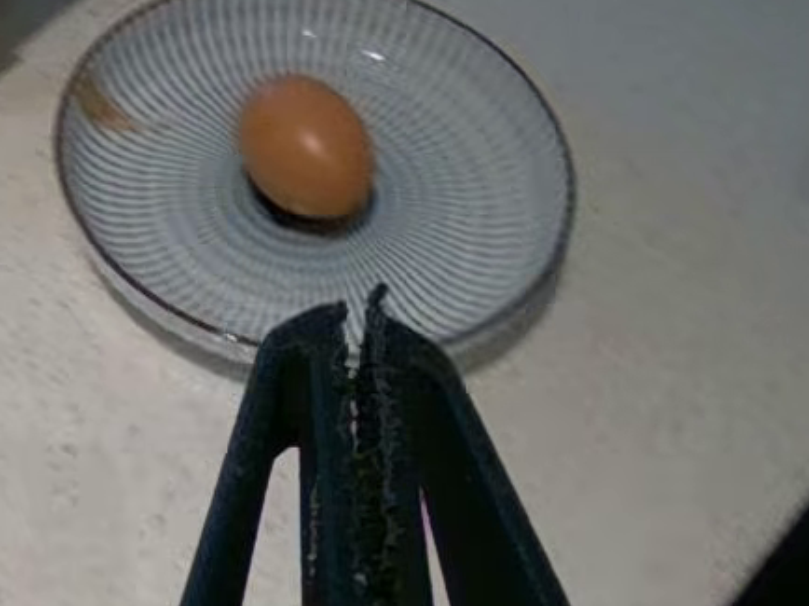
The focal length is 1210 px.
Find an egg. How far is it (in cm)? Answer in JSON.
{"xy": [306, 153], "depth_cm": 39.0}
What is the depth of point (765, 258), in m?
0.436
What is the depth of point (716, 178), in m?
0.457
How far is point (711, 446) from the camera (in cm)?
39.0
